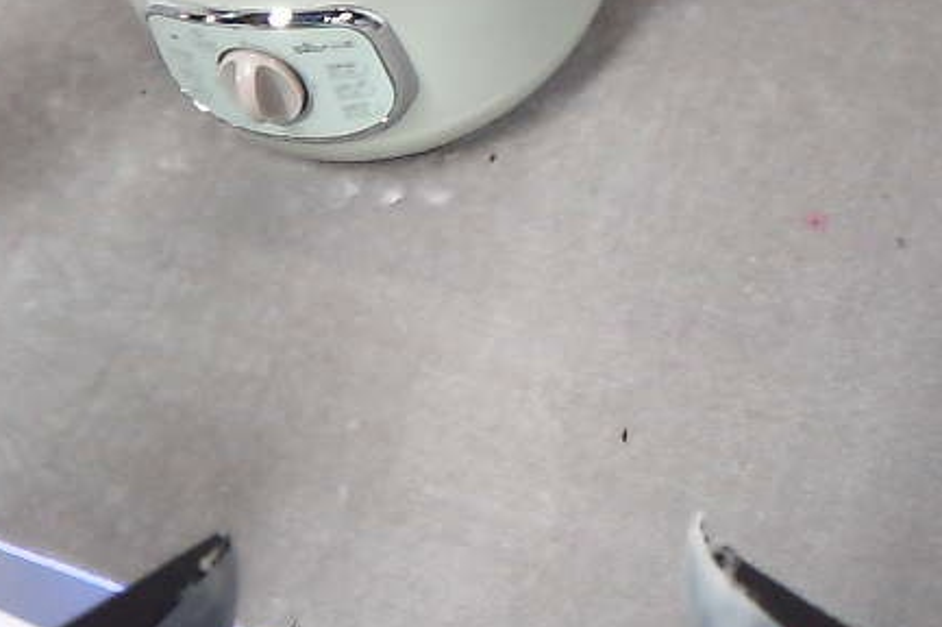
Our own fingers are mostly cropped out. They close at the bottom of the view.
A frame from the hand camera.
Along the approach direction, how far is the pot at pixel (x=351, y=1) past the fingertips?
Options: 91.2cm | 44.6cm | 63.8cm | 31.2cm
31.2cm
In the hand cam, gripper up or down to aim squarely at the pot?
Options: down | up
up
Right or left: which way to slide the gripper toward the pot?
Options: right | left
left
